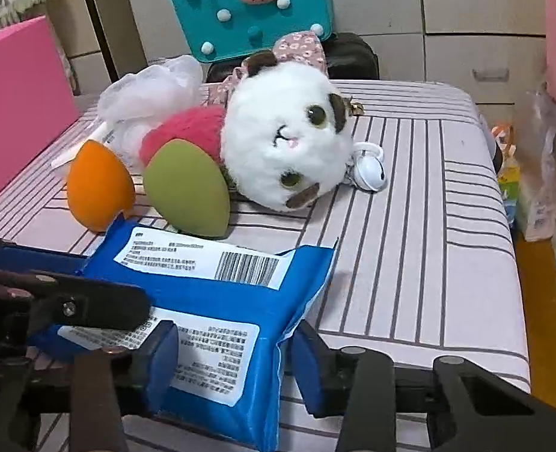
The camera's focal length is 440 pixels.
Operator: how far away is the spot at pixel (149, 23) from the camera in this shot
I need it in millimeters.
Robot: Estimated at 985 mm.
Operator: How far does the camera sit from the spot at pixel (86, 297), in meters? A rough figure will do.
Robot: About 0.14 m from the camera.
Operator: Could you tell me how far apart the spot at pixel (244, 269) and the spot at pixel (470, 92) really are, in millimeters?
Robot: approx 1050 mm
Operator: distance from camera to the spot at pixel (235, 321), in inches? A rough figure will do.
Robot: Its depth is about 6 in.
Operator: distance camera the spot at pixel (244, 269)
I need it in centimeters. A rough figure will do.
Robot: Estimated at 16 cm.
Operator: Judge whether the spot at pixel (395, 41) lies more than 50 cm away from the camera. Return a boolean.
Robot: True
